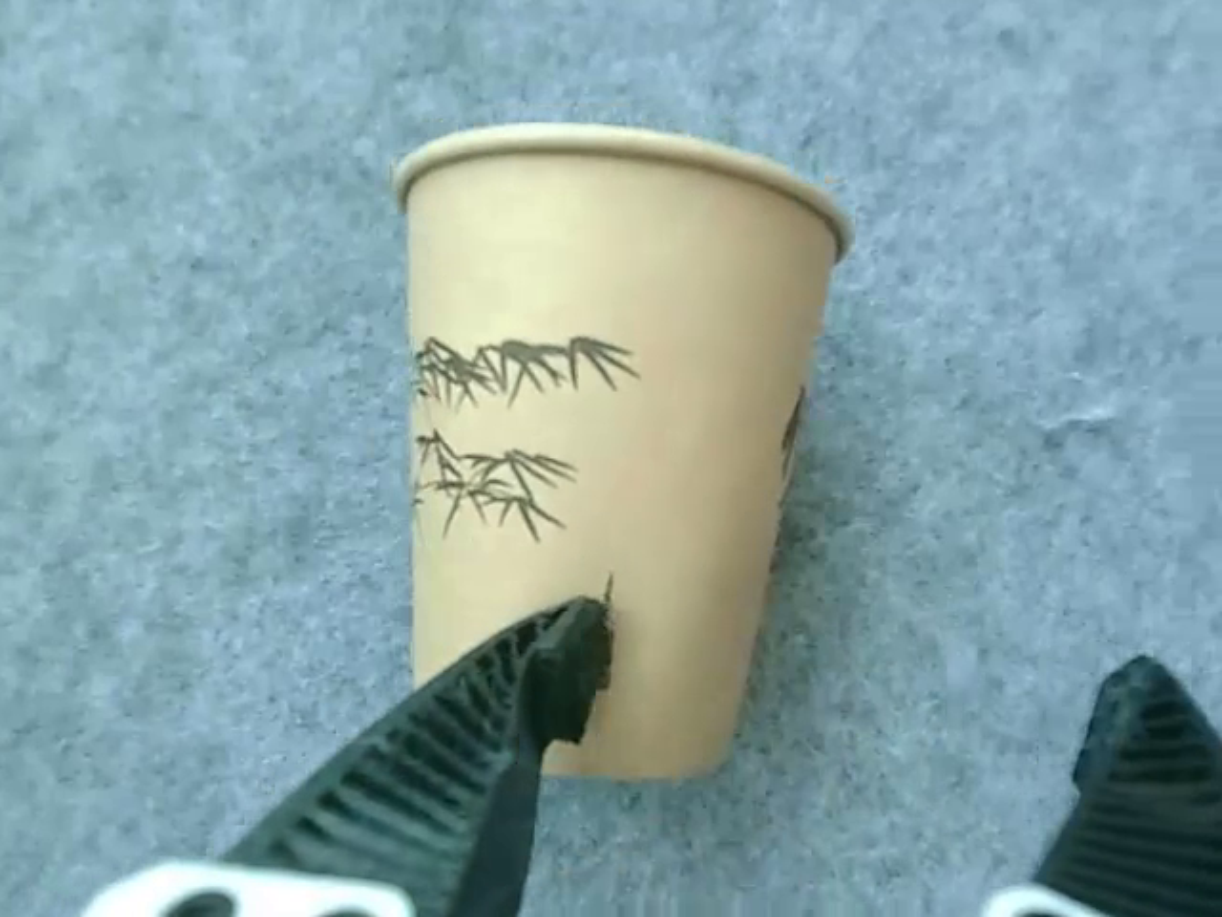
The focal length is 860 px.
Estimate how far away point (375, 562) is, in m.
0.160
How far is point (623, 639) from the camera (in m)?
0.123
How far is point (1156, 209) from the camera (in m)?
0.171
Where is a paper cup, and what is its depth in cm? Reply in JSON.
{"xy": [617, 285], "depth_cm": 11.3}
